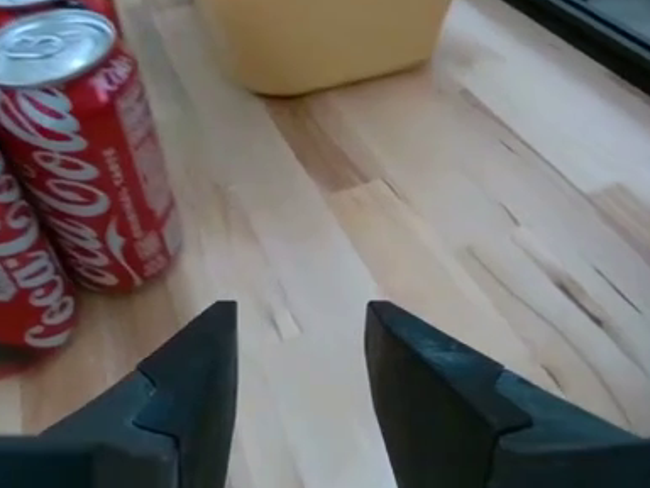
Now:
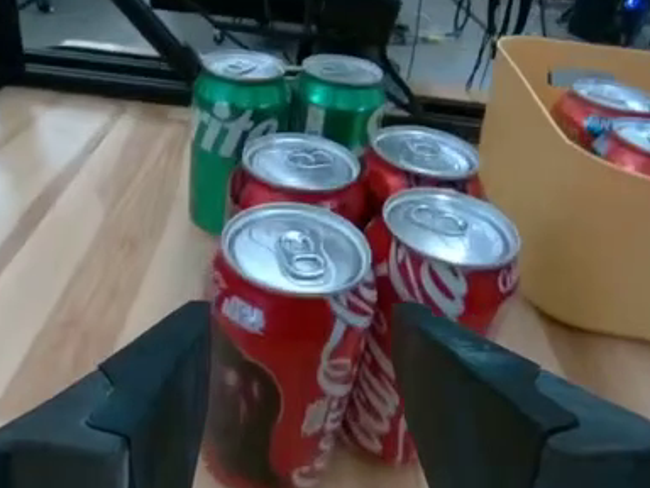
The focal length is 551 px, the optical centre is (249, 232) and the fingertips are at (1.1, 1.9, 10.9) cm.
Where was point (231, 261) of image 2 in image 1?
out of view
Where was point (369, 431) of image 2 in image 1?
[94, 269]
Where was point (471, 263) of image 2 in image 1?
[65, 75]
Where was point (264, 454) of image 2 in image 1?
out of view
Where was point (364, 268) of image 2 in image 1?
out of view
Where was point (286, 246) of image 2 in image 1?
out of view
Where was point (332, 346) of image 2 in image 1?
out of view
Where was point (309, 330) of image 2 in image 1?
out of view
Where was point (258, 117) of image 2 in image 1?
out of view
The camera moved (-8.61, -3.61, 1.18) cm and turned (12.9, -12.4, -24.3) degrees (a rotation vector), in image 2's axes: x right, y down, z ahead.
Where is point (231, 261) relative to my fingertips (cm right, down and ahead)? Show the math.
Same point in image 1: out of view, so can't triangulate
Depth by eye ≈ 19.3 cm
Right of the camera = (x - centre x) * depth / focal length = (231 - 249) * 19.3 / 551 = -0.6 cm
Down from the camera = (y - centre y) * depth / focal length = (261 - 232) * 19.3 / 551 = 1.0 cm
Offset = (right, down, depth) - fingertips = (-0.6, 1.0, 19.3) - (1.1, 1.9, 10.9) = (-1.7, -0.9, 8.4) cm
Would the fingertips close on that exact spot? no
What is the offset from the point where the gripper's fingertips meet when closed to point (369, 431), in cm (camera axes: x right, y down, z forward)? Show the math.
Same point in image 1: (94, 269)
Lens distortion: small
Corrected for the turn = (94, 269) rotated by (-12.9, 12.4, 24.3) degrees = (184, 347)
Disparity in x = 184 - 369 = -185 px
Pixels from centre = 184 - 249 = -65 px
Depth = (focal length * move right - pixels from centre * move ahead) / disparity = (551 * (-8.61) - (-65) * 1.18) / (-185) = (-4744.11 - (-76.7)) / (-185) = -4667.41 / (-185) = 25.2 cm
Right of the camera = (x - centre x) * depth / focal length = (369 - 249) * 25.2 / 551 = 5.5 cm
Down from the camera = (y - centre y) * depth / focal length = (431 - 232) * 25.2 / 551 = 9.1 cm
Offset = (right, down, depth) - fingertips = (5.5, 9.1, 25.2) - (1.1, 1.9, 10.9) = (4.4, 7.2, 14.3) cm
Would the fingertips close on that exact spot? no
